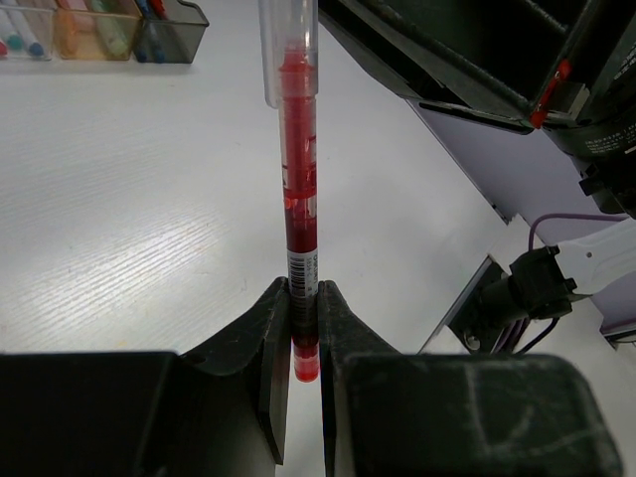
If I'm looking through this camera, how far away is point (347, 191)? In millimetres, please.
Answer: approx. 555 millimetres
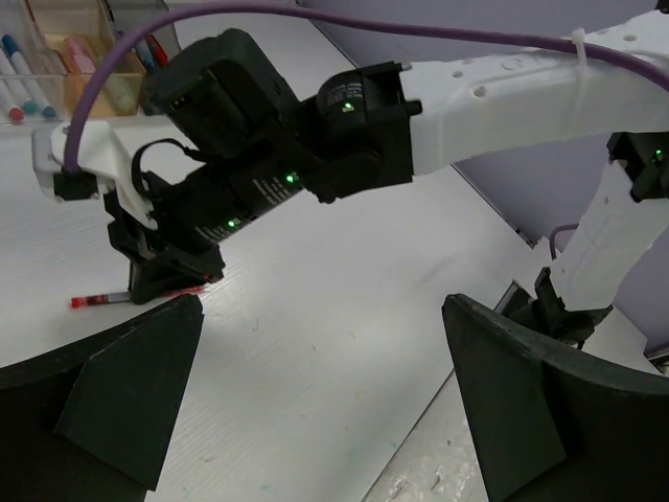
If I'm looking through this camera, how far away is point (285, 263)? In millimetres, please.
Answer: approx. 486 millimetres
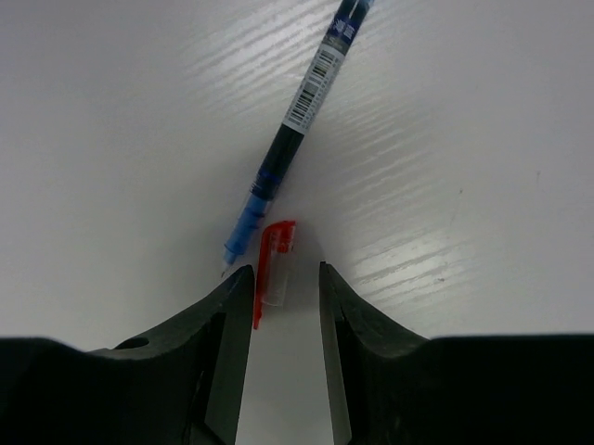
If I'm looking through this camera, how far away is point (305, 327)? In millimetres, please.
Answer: approx. 161 millimetres
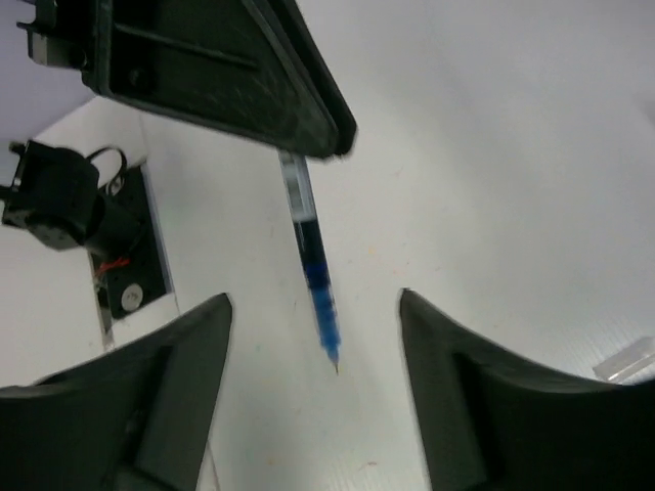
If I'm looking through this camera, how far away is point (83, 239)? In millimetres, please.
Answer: approx. 415 millimetres
